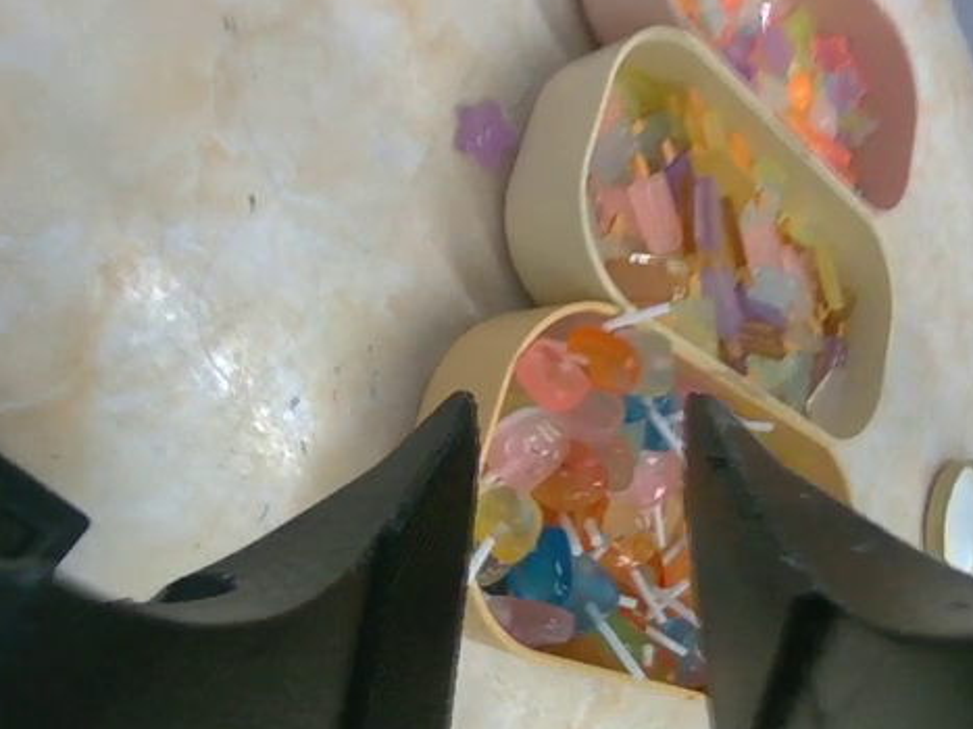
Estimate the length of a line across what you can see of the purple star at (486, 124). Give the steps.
Real size ≈ 2.2 cm
Edges: (486, 101), (486, 167)
Size in pixels = 167 − 101 = 66 px
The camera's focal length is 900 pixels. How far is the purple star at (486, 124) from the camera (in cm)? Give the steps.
Distance from the camera = focal length × real size ÷ size in pixels = 900 × 2.2 ÷ 66 = 30.0 cm
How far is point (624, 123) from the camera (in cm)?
30.8
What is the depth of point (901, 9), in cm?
52.4
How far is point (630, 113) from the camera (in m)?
0.312
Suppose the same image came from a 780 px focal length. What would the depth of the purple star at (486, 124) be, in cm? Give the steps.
Distance from the camera = focal length × real size ÷ size in pixels = 780 × 2.2 ÷ 66 = 26.0 cm
